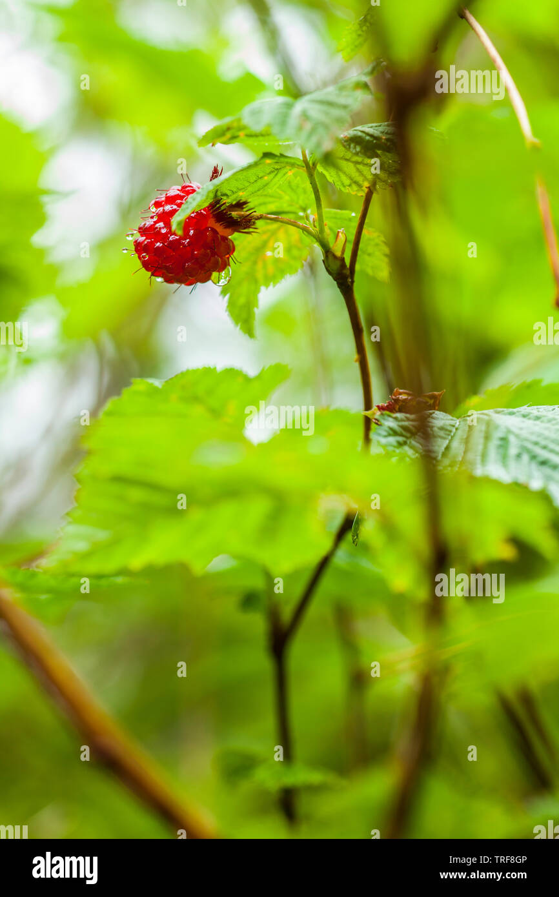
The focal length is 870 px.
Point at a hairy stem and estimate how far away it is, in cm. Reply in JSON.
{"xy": [356, 329], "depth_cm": 16.9}
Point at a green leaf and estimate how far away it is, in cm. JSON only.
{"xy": [296, 119], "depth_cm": 14.5}
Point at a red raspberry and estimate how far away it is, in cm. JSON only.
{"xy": [193, 239], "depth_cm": 17.7}
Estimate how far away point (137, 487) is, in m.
0.198
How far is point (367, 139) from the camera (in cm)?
15.2
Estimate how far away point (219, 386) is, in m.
0.194
